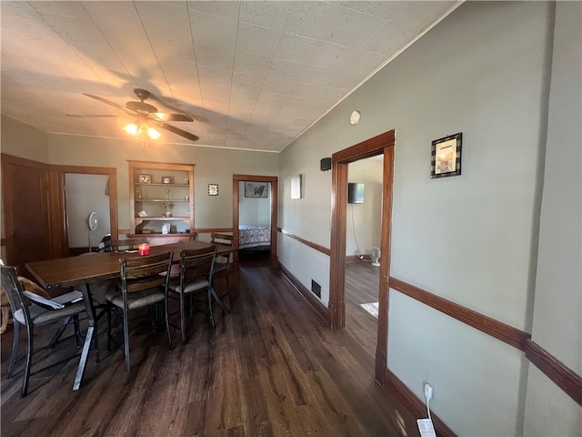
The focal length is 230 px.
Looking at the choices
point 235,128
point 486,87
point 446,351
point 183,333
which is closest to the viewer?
point 486,87

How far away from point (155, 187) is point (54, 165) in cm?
152

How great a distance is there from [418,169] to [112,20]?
2.13 metres

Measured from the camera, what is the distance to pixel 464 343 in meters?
1.24

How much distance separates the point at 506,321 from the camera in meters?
1.04

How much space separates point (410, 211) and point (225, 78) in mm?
1923

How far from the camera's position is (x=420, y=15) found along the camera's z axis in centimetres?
133

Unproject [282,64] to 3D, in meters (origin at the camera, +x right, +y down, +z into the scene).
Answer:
(-0.07, -1.23, 1.83)

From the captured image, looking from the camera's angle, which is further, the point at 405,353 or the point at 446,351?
the point at 405,353

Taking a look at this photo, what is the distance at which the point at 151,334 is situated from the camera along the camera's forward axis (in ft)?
8.12

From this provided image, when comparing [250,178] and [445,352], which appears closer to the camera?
[445,352]

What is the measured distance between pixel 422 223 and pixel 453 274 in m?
0.35

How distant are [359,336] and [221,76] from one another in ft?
9.66

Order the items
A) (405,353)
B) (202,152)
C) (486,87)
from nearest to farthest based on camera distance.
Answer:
(486,87) → (405,353) → (202,152)

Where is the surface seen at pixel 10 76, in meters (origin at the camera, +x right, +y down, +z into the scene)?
(-2.55, -1.29, 2.08)

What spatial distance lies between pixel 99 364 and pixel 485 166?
124 inches

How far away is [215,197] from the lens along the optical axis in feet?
15.8

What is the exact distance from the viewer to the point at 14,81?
2186 millimetres

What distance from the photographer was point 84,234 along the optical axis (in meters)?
5.36

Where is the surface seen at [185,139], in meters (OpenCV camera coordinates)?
(-1.95, -1.45, 4.23)

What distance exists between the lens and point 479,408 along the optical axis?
1.17 meters

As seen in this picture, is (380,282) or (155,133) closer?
(380,282)

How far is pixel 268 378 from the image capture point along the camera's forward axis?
188 cm
